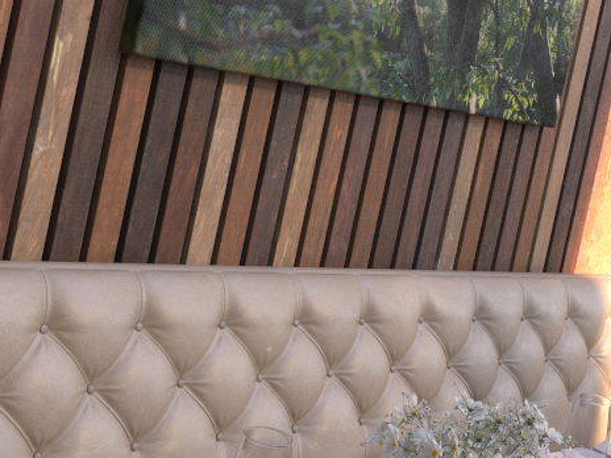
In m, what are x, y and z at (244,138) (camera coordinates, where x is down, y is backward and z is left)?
(-0.24, -3.07, 0.16)

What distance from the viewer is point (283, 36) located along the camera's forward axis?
2984mm

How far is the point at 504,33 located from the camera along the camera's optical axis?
353cm

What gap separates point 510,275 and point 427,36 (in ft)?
2.92

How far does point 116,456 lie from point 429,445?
1112mm

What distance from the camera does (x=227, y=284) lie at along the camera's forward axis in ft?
9.68

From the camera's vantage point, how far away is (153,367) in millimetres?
2755

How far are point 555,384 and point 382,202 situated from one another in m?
0.87

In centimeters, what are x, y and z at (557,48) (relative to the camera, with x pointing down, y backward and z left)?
(-59, -372, -82)

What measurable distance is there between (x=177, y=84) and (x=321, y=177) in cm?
57

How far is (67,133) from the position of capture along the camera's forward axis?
2.78 metres

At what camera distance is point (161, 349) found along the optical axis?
2795mm

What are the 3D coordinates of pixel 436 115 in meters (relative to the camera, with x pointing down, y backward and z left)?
(-0.34, -3.52, -0.40)

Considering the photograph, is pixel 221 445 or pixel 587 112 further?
pixel 587 112

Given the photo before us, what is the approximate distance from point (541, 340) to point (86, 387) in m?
1.64

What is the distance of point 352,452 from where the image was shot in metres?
3.16

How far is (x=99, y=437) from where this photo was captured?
266cm

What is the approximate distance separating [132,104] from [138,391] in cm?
67

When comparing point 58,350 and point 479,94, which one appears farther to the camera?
point 479,94

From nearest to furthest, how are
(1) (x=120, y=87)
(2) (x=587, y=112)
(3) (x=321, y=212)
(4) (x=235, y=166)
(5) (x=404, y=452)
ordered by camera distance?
(5) (x=404, y=452) → (1) (x=120, y=87) → (4) (x=235, y=166) → (3) (x=321, y=212) → (2) (x=587, y=112)

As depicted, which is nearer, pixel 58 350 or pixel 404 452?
pixel 404 452

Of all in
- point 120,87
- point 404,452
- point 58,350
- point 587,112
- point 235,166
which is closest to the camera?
point 404,452

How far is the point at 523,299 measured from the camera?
3.72 metres
